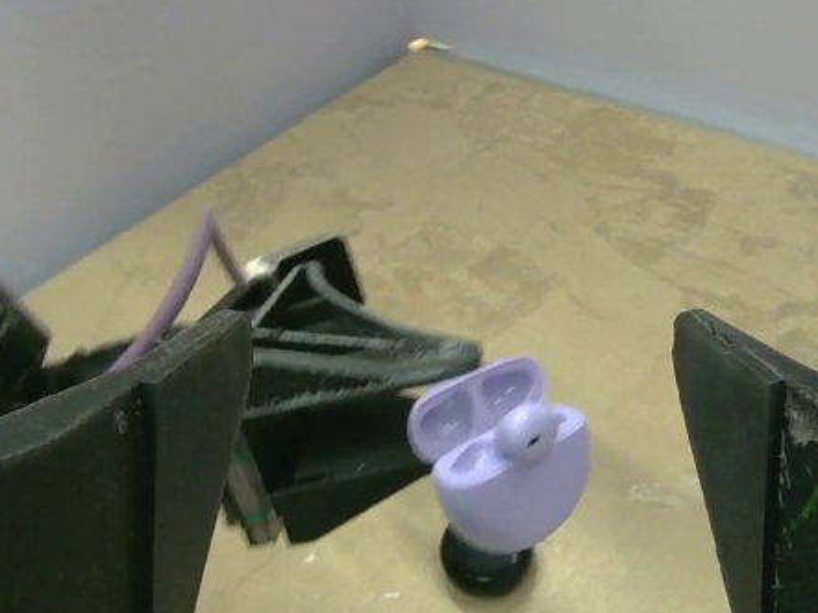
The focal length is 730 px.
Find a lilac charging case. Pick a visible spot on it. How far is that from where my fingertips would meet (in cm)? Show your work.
Where the fingertips would meet: at (461, 326), depth ≈ 15.0 cm
Lilac charging case: at (502, 499), depth ≈ 19.7 cm
Forward = object depth - fingertip depth = 19.7 - 15.0 = 4.7 cm
Right of the fingertips ≈ 1.1 cm
Down from the fingertips ≈ 5.2 cm
Distance = √(forward² + right² + down²) = √(4.7² + 1.1² + 5.2²) = 7.1 cm
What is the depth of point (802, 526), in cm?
9.3
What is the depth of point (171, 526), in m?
0.110
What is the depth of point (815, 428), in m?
0.090
